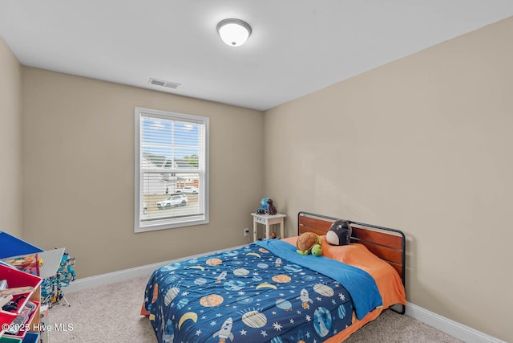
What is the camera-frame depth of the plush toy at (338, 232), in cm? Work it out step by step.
Edges: (338, 219), (338, 245)
True size parallel to the image plane: about 29.6 cm
Apparent size = 245 - 219 = 26 px
Focal length: about 250 px
Depth = focal length * true size / apparent size = 250 * 29.6 / 26 = 284.6 cm
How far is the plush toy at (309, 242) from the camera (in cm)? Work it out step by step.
Edges: (296, 243), (321, 243)
True size parallel to the image plane: about 28.5 cm
Apparent size = 321 - 296 = 25 px
Depth = focal length * true size / apparent size = 250 * 28.5 / 25 = 285.0 cm
